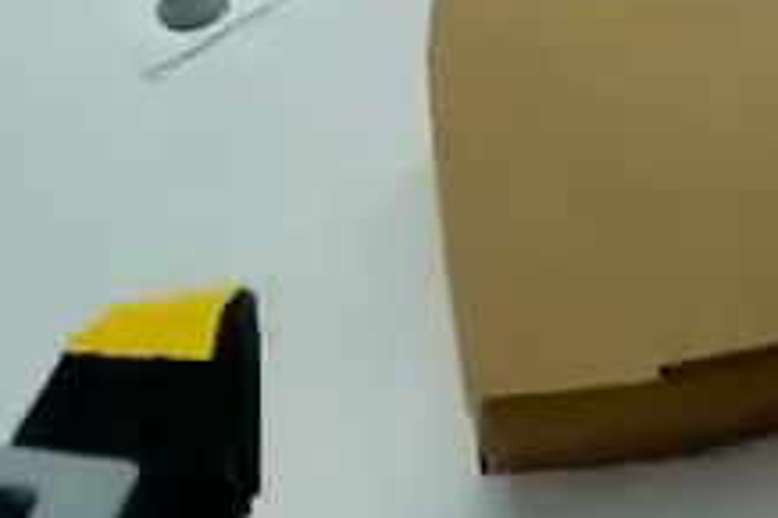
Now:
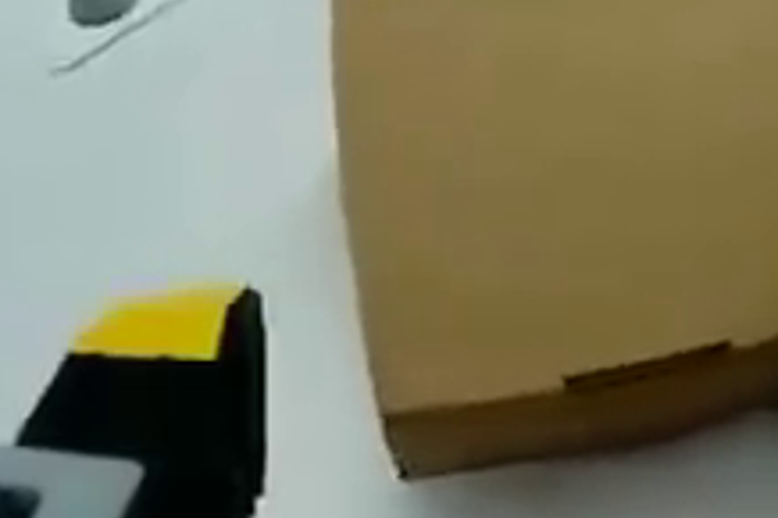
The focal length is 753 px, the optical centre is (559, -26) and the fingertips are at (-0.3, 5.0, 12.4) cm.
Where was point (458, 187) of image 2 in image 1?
[559, 186]
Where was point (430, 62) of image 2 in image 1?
[533, 68]
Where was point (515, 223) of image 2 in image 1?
[613, 221]
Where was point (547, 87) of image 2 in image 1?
[645, 94]
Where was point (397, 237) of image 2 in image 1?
[489, 235]
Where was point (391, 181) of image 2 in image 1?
[484, 183]
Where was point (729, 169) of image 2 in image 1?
out of view
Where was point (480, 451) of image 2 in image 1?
[564, 445]
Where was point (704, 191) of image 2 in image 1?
out of view
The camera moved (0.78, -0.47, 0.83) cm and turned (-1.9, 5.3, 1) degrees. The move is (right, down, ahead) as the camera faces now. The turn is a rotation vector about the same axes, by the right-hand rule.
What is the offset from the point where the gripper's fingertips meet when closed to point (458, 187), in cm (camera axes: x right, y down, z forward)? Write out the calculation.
In image 1: (559, 186)
Lens distortion: too large to triangulate
Depth ≈ 18.5 cm
Right of the camera ≈ -2.6 cm
Down from the camera ≈ 5.4 cm
From the fingertips = (right, down, depth) - fingertips = (-2.6, 5.4, 18.5) - (-0.3, 5.0, 12.4) = (-2.3, 0.4, 6.1) cm
Would the fingertips close on that exact spot? no
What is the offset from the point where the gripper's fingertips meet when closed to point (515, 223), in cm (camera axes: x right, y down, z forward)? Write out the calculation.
In image 1: (613, 221)
Lens distortion: small
Corrected for the turn = (613, 221) rotated by (1.9, -5.3, -1) degrees = (547, 193)
Parallax in x = 547 - 515 = 32 px
Pixels from centre = 547 - 559 = -12 px
Depth = (focal length * move right - pixels from centre * move ahead) / parallax = (753 * 0.78 - (-12) * 0.83) / 32 = (587.34 - (-9.96)) / 32 = 597.3 / 32 = 18.7 cm
Right of the camera ≈ -1.1 cm
Down from the camera ≈ 6.4 cm
From the fingertips = (right, down, depth) - fingertips = (-1.1, 6.4, 18.7) - (-0.3, 5.0, 12.4) = (-0.8, 1.4, 6.3) cm
Would the fingertips close on that exact spot? no
